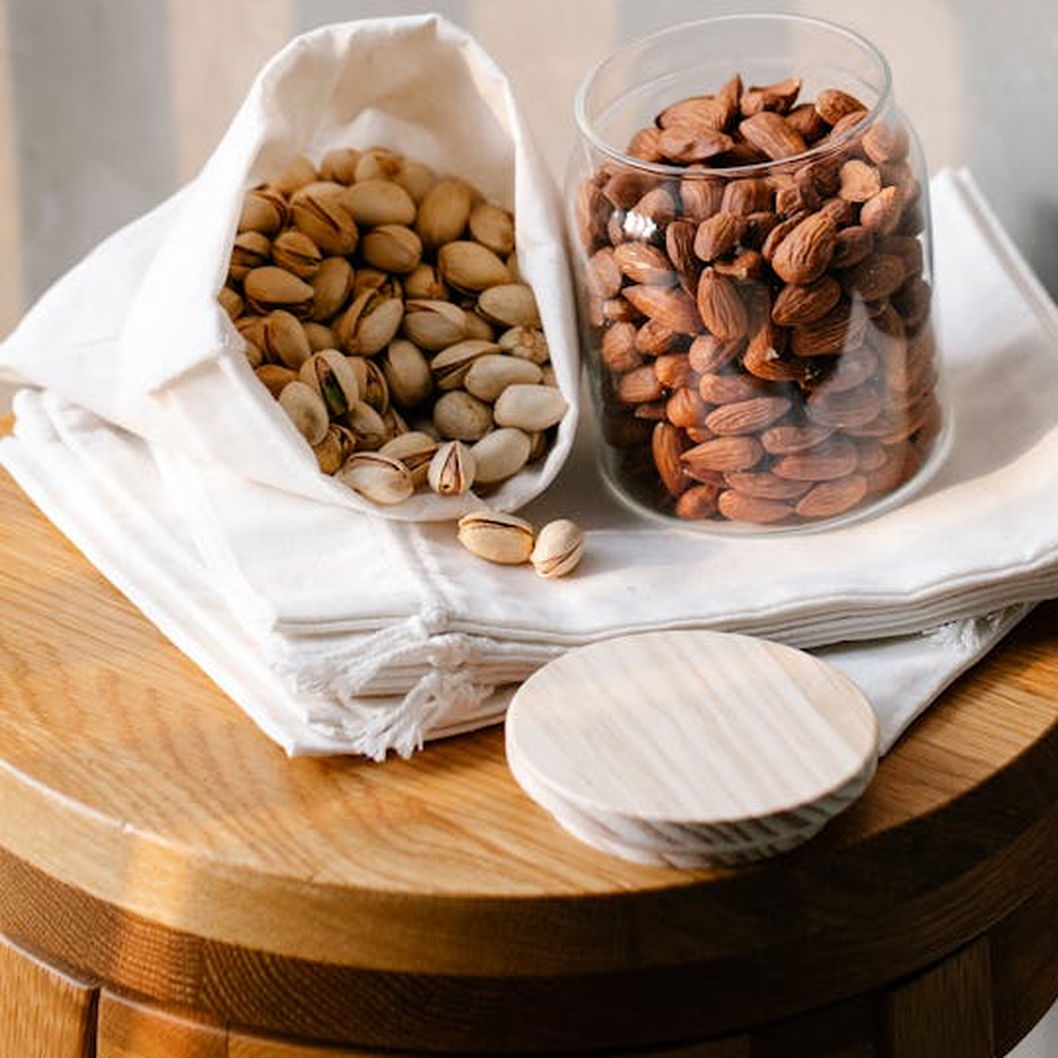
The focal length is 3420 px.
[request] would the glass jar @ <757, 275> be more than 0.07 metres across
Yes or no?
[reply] yes
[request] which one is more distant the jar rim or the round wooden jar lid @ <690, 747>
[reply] the jar rim
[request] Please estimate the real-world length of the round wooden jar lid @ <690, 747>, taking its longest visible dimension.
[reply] approx. 0.092 metres
